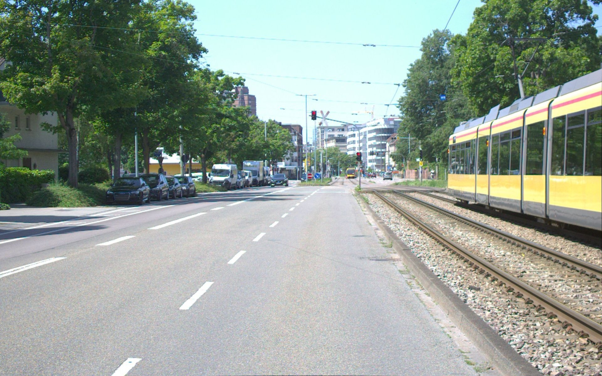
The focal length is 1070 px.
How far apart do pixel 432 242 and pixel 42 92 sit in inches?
1327

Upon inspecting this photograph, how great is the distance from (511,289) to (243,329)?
483 cm

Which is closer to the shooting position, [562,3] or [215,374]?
[215,374]

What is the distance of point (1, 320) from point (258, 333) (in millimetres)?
2734

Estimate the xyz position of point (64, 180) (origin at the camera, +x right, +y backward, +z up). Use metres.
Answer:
(-13.97, -64.02, 0.22)

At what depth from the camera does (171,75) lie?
219 feet

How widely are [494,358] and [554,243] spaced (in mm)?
14438

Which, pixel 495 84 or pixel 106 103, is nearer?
pixel 106 103

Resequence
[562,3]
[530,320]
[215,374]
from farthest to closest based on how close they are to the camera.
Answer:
[562,3], [530,320], [215,374]

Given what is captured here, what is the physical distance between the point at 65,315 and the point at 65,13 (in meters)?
48.2

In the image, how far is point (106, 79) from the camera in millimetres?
57427

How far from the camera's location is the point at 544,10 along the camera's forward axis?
73.6 meters

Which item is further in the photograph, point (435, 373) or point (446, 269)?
point (446, 269)

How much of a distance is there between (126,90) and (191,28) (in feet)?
34.5

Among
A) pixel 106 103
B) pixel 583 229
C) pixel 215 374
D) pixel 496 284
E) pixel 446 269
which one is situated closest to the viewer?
pixel 215 374

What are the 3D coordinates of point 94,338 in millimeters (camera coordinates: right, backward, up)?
(-1873, -9862, -1406)

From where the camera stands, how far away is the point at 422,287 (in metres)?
15.0

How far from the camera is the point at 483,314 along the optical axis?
36.4 ft

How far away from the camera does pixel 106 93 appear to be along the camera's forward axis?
183 feet

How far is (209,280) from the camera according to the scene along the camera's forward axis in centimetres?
1509

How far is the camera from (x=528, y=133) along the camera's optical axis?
95.9 feet

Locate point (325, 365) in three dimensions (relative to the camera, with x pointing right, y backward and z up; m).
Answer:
(0.21, -8.55, -1.43)

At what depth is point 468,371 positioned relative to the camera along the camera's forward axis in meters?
8.41
